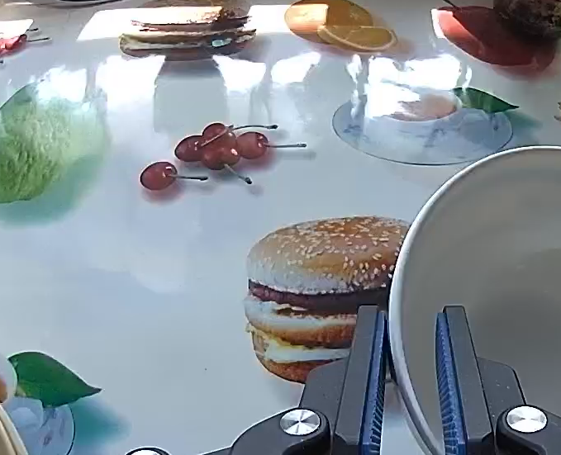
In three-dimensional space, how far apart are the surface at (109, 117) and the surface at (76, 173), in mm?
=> 42
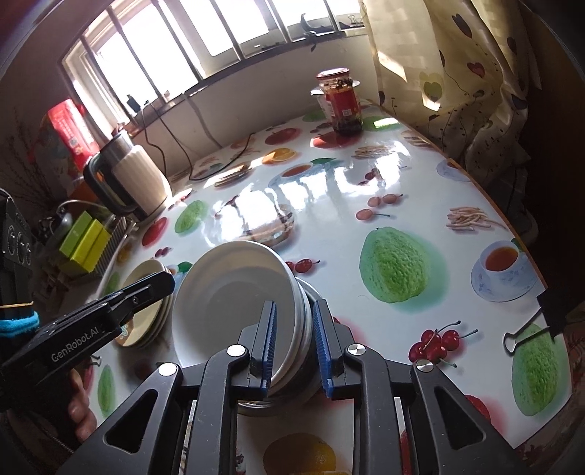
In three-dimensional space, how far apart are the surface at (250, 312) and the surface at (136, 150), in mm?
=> 518
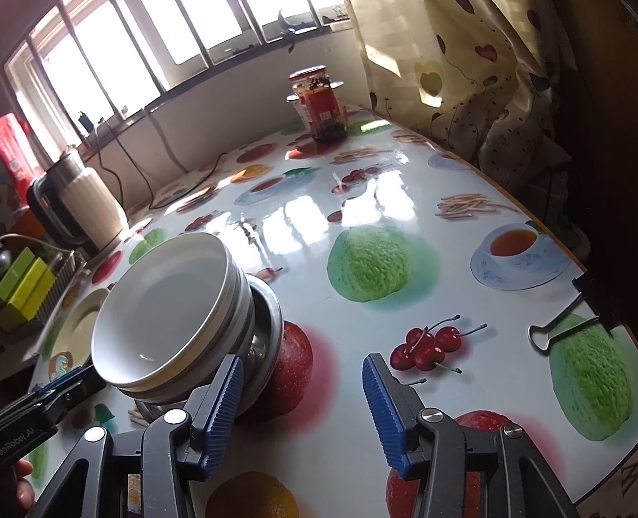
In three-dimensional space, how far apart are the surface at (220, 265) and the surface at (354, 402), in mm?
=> 115
